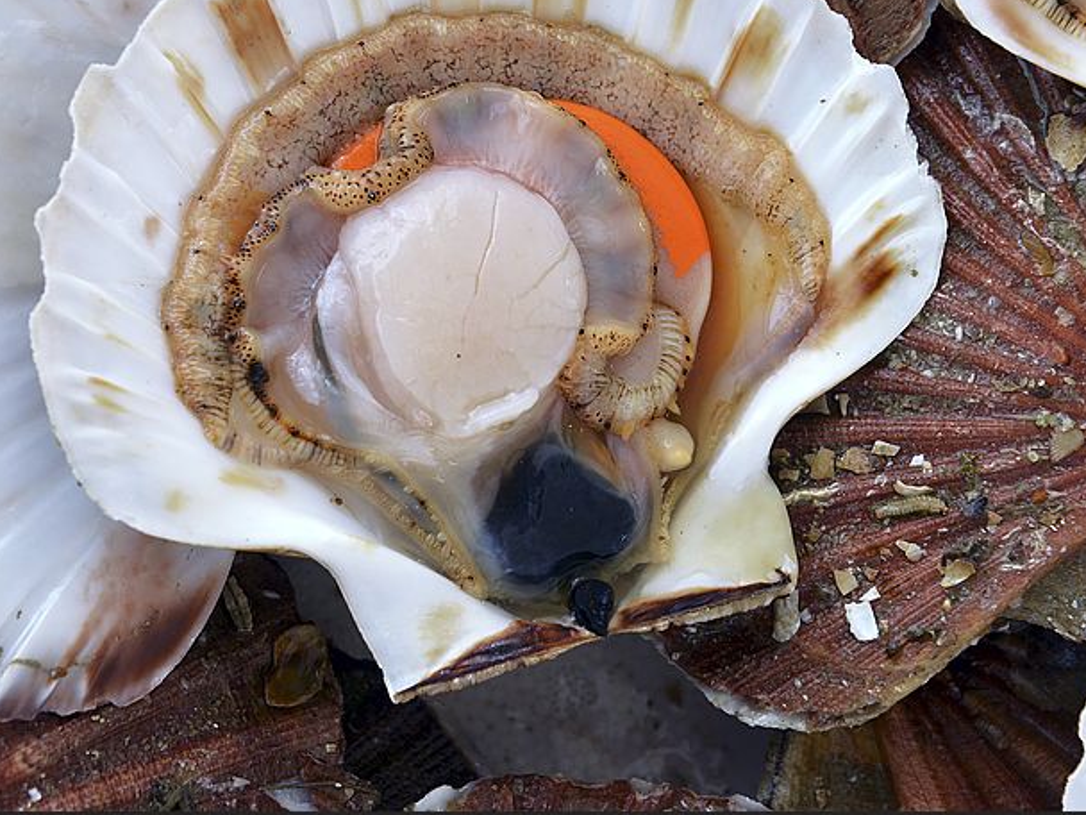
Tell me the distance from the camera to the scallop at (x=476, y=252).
Along the camera's viewing axis, the scallop at (x=476, y=252) is 25.0 cm out.

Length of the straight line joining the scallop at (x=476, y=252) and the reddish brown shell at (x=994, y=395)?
The direct distance between the scallop at (x=476, y=252) and the reddish brown shell at (x=994, y=395) works out to 7.6 cm.

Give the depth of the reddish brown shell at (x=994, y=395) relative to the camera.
The estimated depth of the reddish brown shell at (x=994, y=395) from the camera is 26.6 cm.

